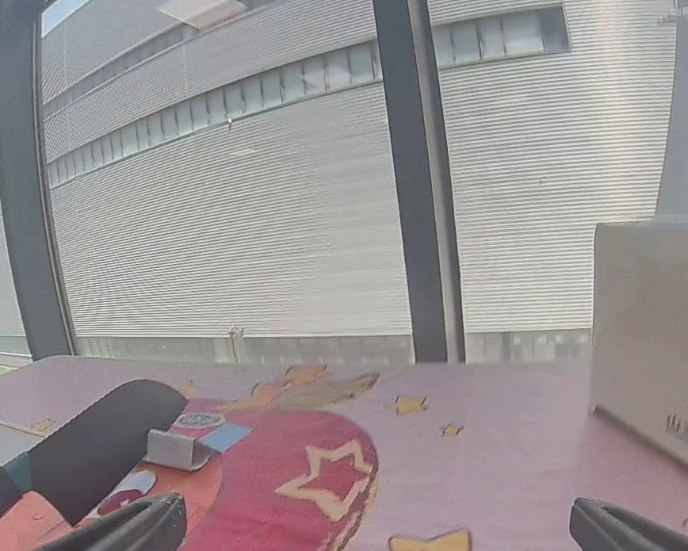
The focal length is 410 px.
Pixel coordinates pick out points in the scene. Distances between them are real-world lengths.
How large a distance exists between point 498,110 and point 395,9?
275 millimetres

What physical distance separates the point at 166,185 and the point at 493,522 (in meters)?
1.112

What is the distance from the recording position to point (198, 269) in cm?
107.3

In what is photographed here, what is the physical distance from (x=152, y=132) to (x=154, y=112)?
2.18 inches

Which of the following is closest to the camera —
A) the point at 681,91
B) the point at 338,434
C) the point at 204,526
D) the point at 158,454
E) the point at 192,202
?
the point at 204,526

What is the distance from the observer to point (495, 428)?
13.31 inches

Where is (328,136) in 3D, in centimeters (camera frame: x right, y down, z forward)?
(-3.5, -29.3, 85.7)

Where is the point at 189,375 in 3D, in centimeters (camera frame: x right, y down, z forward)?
(-24.4, 15.5, 62.5)

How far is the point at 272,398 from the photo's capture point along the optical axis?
493 millimetres

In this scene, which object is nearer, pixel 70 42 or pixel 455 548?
pixel 455 548

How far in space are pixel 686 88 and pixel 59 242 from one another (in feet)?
6.182

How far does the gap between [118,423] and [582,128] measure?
0.805 metres

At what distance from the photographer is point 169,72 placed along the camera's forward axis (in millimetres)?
1035

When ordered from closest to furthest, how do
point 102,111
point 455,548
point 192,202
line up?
point 455,548 → point 192,202 → point 102,111

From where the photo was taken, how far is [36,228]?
139.8cm

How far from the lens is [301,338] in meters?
0.962

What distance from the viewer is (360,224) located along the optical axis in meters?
0.856

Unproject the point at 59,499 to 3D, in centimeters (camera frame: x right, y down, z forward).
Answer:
(-20.8, 15.7, 24.3)

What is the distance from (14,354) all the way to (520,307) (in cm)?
207.2

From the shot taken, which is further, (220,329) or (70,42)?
(70,42)

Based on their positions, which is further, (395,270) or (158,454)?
(395,270)

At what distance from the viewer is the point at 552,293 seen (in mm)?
717

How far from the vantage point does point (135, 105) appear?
1.109 metres
